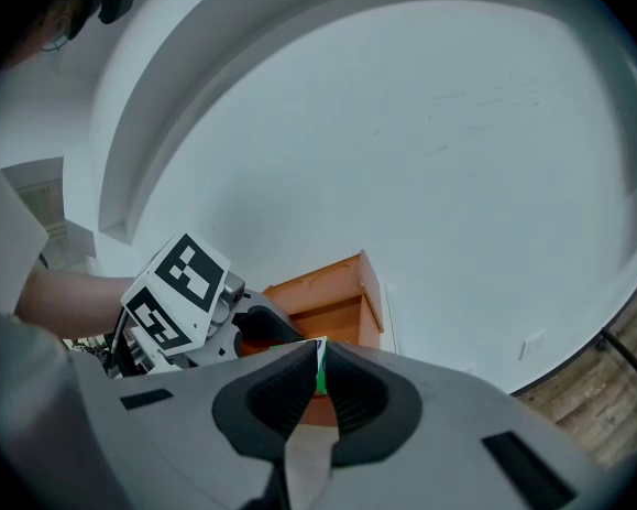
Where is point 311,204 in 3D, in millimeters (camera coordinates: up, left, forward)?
(113, 15, 361)

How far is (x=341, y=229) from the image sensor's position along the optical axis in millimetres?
358

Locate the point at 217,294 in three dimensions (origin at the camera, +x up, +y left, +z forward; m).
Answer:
(-0.038, 0.098, 0.145)

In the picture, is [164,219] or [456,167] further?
[164,219]

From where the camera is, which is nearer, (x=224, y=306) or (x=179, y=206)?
(x=224, y=306)

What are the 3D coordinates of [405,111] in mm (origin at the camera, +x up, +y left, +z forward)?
(294, -178, 258)

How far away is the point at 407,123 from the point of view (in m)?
0.265

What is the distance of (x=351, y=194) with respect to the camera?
1.094 ft

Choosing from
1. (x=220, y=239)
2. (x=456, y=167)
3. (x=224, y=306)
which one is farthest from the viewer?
(x=220, y=239)

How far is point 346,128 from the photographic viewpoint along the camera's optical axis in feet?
0.981

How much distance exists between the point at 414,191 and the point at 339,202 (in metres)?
0.157

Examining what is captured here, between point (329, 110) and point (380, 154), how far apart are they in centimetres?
14.9

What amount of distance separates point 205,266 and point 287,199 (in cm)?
26.8

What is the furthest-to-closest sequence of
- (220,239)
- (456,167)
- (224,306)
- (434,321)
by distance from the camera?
(220,239)
(434,321)
(456,167)
(224,306)

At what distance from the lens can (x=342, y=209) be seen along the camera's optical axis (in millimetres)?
347

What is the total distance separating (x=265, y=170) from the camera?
368 mm

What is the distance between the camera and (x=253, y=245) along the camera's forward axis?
0.430 metres

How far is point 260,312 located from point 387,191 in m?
0.319

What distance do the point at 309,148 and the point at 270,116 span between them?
0.142 metres

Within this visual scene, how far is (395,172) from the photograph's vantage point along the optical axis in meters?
0.299

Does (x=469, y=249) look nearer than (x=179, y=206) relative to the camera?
Yes

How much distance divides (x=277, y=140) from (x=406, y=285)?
44.8cm

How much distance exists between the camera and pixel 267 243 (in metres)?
0.417
